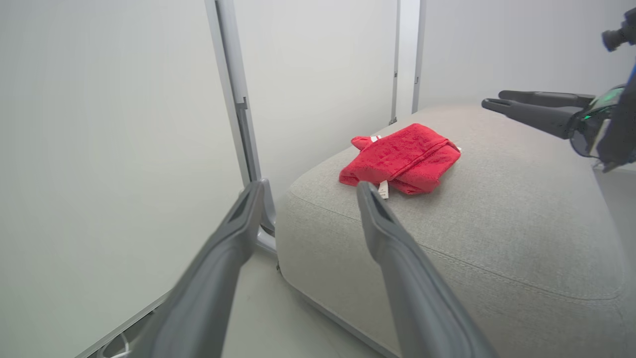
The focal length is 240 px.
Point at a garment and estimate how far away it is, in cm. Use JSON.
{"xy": [402, 156], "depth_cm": 38.2}
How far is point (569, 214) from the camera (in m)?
0.333
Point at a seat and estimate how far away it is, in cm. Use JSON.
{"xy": [497, 209], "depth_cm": 35.4}
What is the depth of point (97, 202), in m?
0.468
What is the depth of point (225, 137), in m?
0.674
